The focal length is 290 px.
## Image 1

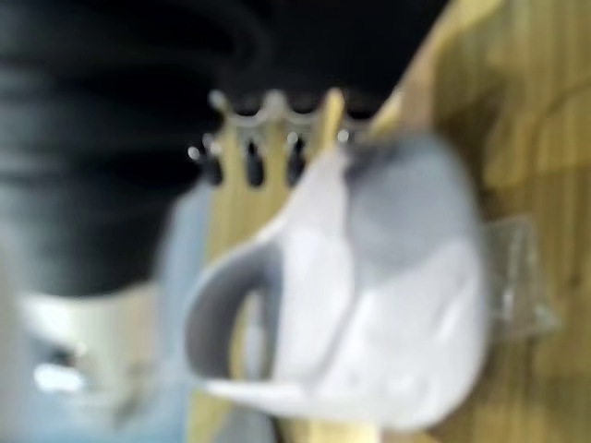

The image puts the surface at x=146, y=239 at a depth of 11.6 centimetres.
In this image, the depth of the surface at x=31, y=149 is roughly 8.5 centimetres.
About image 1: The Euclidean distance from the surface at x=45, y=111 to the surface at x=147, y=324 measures 11.8 centimetres.
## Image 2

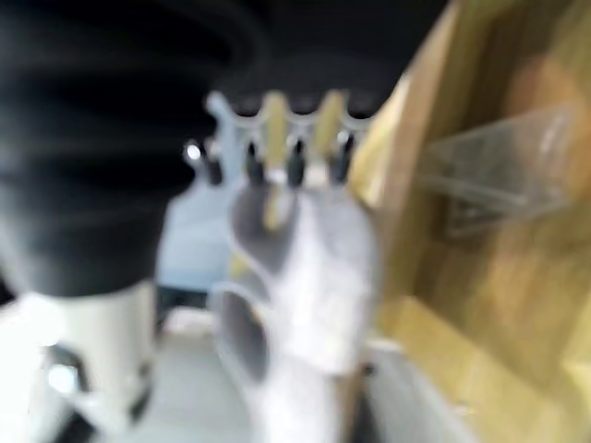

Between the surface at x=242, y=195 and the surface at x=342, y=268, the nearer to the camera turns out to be the surface at x=342, y=268.
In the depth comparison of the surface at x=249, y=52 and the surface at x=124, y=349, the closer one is the surface at x=249, y=52.
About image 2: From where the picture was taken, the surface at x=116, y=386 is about 13.9 centimetres away.
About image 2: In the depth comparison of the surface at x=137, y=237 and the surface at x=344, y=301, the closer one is the surface at x=137, y=237.
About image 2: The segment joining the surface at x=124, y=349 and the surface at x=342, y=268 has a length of 10.9 centimetres.
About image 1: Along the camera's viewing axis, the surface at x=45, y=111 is 7.2 centimetres out.
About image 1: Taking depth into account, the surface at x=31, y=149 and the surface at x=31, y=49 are 4.7 centimetres apart.
